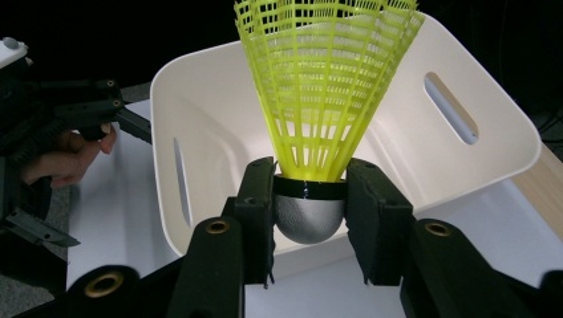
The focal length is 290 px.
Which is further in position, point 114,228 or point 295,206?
point 114,228

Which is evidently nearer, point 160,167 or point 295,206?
point 295,206

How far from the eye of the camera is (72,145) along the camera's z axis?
0.915 feet

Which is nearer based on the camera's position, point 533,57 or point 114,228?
point 114,228

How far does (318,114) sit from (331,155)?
1.3 centimetres

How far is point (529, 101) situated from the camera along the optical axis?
1143 mm

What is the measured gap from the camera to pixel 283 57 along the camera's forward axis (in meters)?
0.080

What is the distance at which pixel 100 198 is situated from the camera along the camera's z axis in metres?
0.341

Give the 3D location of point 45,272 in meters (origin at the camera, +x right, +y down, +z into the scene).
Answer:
(-0.343, 0.166, 0.418)

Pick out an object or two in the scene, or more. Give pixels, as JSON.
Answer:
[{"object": "black band", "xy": [308, 187]}]

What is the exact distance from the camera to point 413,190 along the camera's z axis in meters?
0.325

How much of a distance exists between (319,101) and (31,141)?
0.243 m

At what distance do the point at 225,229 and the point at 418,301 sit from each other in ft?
0.154

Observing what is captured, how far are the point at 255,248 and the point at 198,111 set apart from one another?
241mm

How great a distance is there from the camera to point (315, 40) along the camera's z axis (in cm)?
7.7

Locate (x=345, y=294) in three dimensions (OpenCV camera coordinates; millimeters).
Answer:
(64, 135, 285)

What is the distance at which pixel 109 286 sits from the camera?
0.183ft

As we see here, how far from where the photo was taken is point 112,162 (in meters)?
0.364
